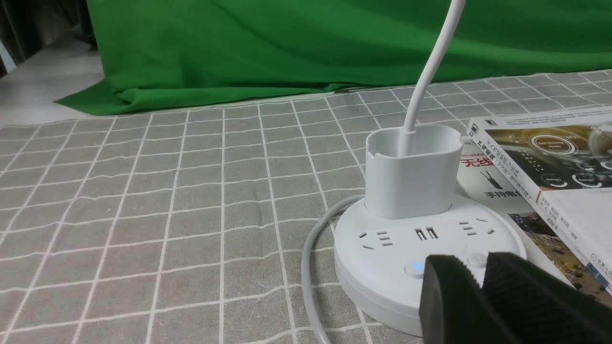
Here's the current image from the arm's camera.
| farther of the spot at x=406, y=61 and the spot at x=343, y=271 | The spot at x=406, y=61 |
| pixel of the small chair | No small chair in view |
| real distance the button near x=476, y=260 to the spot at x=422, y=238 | 0.039 m |
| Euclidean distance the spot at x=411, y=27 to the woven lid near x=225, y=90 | Not in view |
